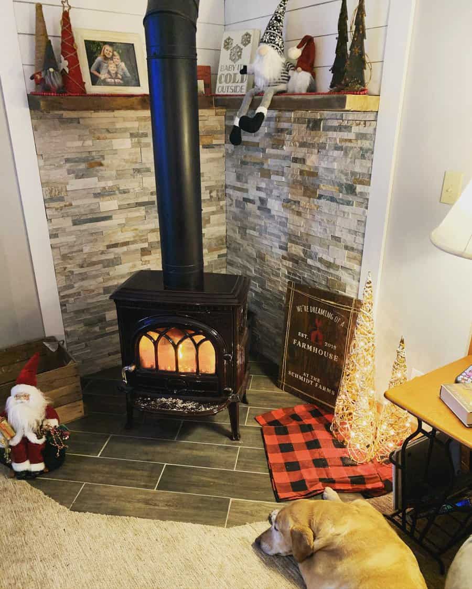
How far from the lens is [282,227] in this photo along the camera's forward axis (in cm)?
254

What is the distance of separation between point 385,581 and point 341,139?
170 cm

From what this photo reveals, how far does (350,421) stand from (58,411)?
4.65 ft

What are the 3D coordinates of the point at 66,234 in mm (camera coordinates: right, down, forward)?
(-894, -316, 2428)

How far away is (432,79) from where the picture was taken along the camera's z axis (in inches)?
67.6

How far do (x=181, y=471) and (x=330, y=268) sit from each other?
120 cm

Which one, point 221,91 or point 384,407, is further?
point 221,91

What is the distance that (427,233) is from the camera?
187 cm

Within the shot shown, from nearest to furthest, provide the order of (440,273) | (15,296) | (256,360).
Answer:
(440,273)
(15,296)
(256,360)

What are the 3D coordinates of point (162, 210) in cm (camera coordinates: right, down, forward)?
(-32, -36, 200)

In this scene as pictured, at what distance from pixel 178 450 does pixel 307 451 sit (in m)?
0.60

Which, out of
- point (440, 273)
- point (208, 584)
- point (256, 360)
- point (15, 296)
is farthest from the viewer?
point (256, 360)

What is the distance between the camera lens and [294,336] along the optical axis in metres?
2.50

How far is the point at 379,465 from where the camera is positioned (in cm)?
204

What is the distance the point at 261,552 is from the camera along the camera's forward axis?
1.67m

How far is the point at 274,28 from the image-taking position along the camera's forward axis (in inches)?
84.4

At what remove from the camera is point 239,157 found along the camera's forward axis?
8.85 feet

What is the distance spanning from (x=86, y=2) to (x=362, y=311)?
1.94m

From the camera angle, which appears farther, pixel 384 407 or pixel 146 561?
pixel 384 407

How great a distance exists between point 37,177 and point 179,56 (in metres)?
0.97

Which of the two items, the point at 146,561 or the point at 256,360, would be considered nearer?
the point at 146,561

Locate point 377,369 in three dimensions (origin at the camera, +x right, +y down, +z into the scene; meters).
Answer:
(0.69, 0.37, 2.25)

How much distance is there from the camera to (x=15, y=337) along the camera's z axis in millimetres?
2465
